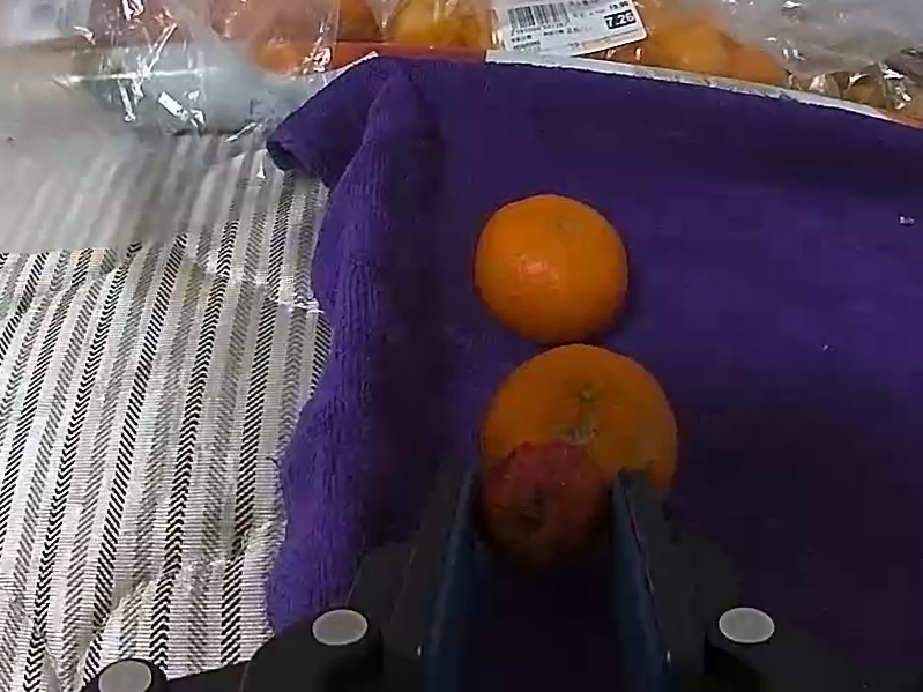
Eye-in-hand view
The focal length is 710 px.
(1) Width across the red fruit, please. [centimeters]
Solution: 2.2 cm
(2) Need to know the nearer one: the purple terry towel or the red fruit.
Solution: The red fruit
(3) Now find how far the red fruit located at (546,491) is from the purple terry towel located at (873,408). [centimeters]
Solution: 12.2 cm
